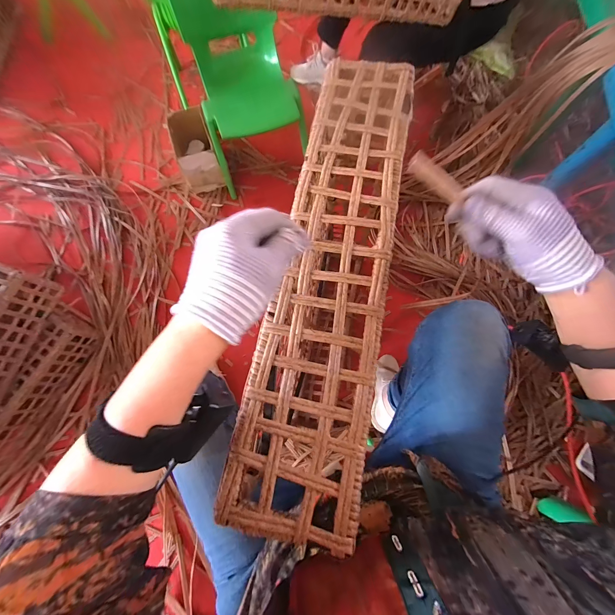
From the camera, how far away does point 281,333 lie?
0.298 meters

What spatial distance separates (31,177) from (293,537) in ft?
5.717

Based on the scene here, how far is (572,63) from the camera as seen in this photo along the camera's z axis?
716 mm

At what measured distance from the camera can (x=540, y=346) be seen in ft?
1.058

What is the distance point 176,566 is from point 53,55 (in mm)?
2498

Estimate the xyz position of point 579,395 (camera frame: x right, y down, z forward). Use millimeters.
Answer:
(322, 104, 318)

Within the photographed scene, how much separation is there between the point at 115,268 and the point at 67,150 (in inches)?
28.71

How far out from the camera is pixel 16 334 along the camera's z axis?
0.752 metres

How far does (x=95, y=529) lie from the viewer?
0.174 m

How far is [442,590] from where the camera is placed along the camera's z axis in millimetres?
203

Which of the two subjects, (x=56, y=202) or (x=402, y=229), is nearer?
(x=402, y=229)

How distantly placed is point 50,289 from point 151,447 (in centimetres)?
88.2

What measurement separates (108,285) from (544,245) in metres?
1.255

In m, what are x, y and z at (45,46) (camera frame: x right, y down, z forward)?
(-1.468, -1.464, 1.503)

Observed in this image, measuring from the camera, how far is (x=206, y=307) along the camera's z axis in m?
0.190

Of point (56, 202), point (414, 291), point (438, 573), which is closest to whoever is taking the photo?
point (438, 573)

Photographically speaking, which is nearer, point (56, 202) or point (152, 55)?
point (56, 202)

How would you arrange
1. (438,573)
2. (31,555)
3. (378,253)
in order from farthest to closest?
(378,253), (438,573), (31,555)

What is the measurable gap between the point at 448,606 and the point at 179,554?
946 mm

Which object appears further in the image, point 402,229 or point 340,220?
point 402,229

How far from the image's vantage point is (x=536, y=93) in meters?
0.813

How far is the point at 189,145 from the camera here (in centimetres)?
111.6

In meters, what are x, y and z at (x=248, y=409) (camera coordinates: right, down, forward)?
(-0.062, 0.106, 0.278)
